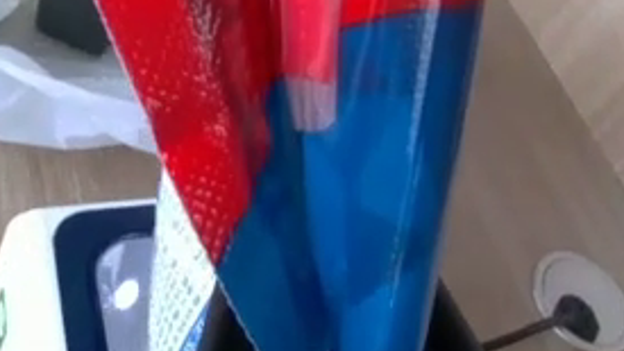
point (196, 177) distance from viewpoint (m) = 0.074
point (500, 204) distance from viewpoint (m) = 0.409
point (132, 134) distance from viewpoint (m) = 0.286
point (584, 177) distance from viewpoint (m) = 0.453
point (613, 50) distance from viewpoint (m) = 0.447
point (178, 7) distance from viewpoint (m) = 0.071
